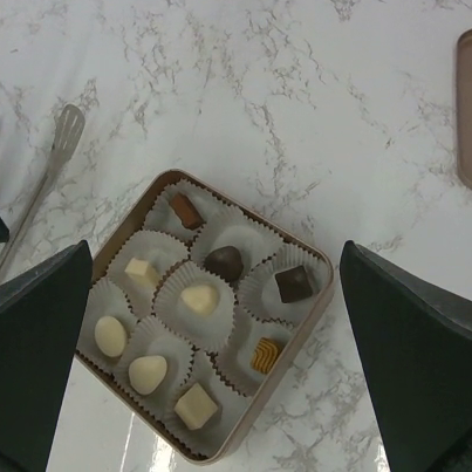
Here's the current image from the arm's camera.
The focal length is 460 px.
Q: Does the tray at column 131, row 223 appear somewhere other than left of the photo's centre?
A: No
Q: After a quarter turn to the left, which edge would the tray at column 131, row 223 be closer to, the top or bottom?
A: Bottom
